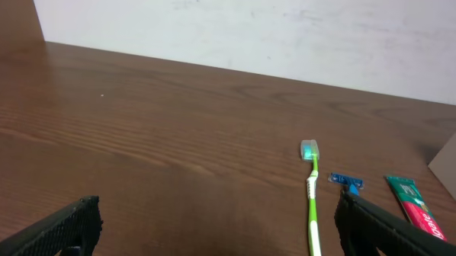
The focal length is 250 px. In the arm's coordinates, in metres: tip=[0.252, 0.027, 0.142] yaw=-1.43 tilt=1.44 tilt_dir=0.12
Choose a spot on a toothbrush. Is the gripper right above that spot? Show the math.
Toothbrush: pixel (311, 191)
Going straight down, the gripper lands: below the image
Gap right in the image: about 0.138 m
Gap up in the image: about 0.139 m
Image right, in the arm's axes = (cos(yaw), sin(yaw)) = (cos(-1.43), sin(-1.43)) = (0.140, -0.990)
Image up, in the arm's axes = (-sin(yaw), cos(yaw)) = (0.990, 0.140)
Move = gap right * image right + gap up * image up = 0.138 * (0.140, -0.990) + 0.139 * (0.990, 0.140) = (0.157, -0.117) m
Target = tip + move = (0.252, 0.027) + (0.157, -0.117) = (0.409, -0.090) m
Length of the move = sqrt(0.157^2 + (-0.117)^2) = 0.196 m
Lined up (within 0.02 m)? 0.196 >= 0.02, so no
